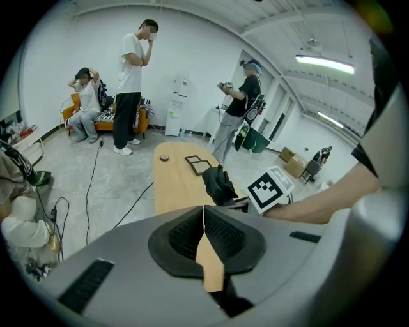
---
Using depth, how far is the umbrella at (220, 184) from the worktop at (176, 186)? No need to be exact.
~33 cm
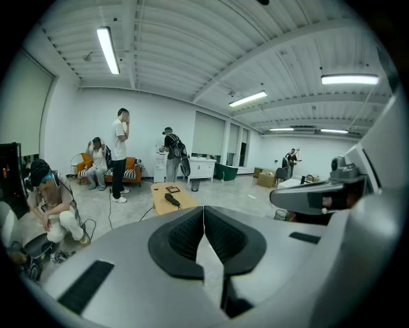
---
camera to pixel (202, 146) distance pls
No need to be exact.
~375 cm
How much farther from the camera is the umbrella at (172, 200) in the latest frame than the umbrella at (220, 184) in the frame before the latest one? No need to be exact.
81 cm
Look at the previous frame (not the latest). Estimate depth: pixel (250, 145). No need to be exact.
~261 cm
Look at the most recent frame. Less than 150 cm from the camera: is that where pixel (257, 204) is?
no
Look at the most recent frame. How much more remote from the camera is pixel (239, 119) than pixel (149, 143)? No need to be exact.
~163 cm
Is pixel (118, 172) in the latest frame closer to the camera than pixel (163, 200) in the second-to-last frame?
no
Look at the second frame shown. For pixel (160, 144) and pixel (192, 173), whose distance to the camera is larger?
pixel (192, 173)
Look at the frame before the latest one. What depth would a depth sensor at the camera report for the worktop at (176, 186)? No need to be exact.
~49 cm
